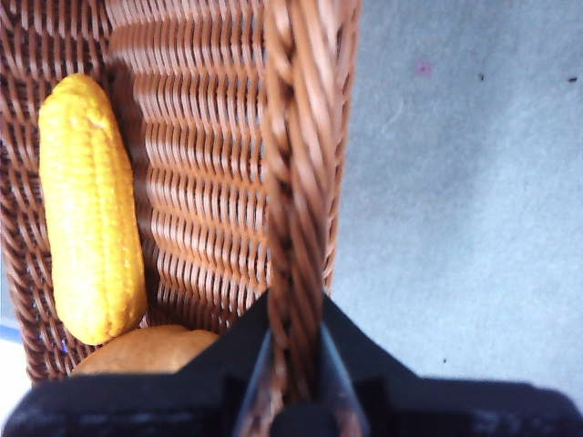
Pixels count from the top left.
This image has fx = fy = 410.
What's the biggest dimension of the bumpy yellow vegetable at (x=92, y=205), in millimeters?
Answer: Roughly 135 millimeters
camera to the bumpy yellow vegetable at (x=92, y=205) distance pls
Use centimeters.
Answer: Roughly 20.1 centimeters
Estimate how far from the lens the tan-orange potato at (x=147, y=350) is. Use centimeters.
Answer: Roughly 19.0 centimeters
